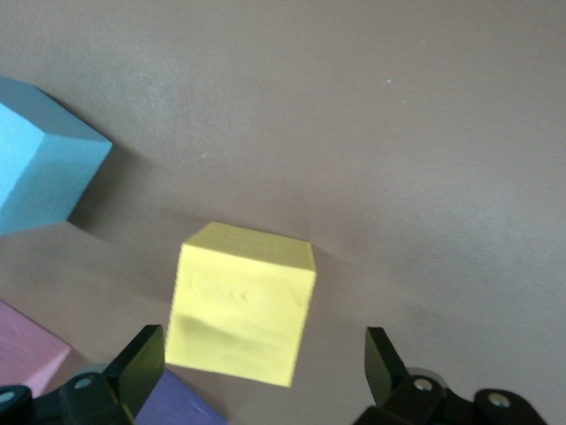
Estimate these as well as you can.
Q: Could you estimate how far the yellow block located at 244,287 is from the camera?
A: About 15.9cm from the camera.
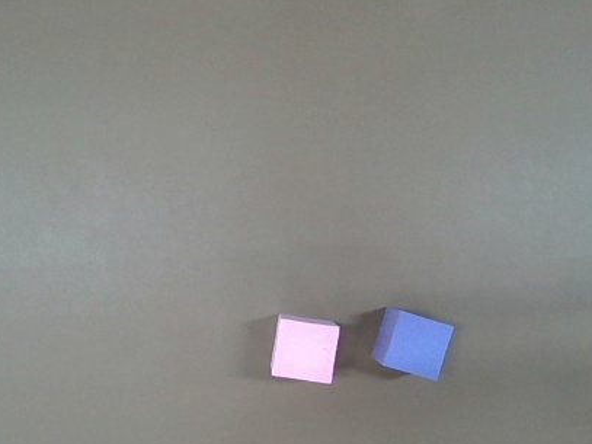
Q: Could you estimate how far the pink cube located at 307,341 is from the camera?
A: About 58.1cm from the camera.
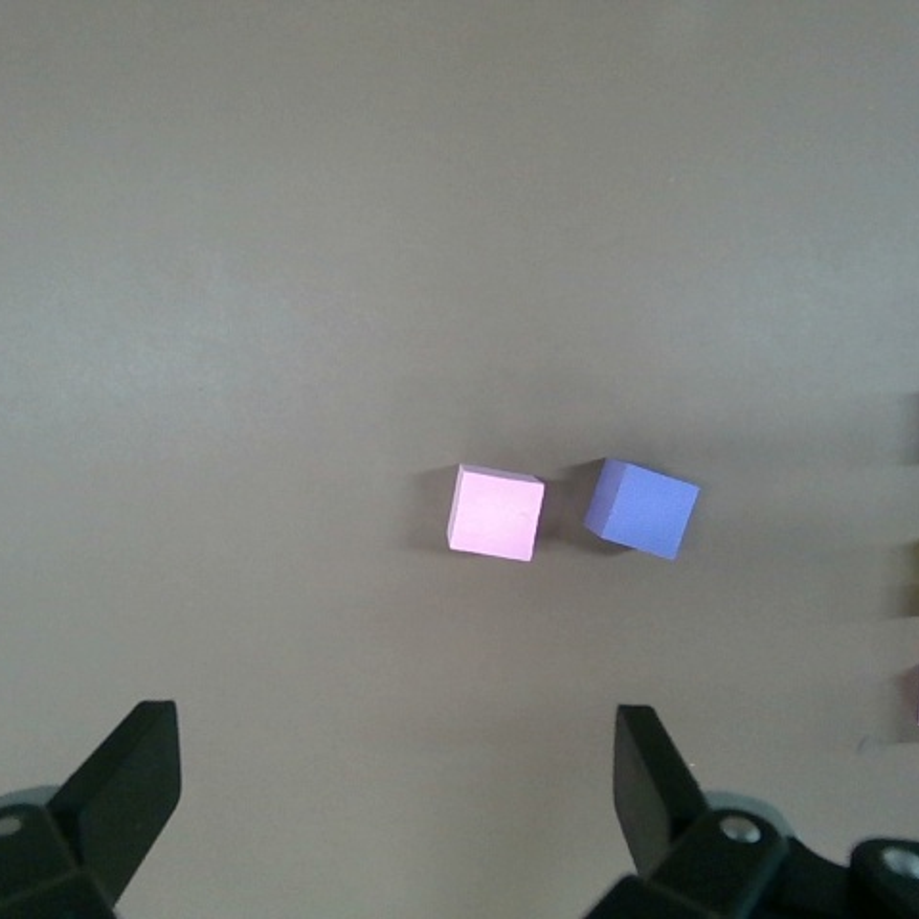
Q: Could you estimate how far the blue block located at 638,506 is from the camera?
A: About 56.6cm from the camera.
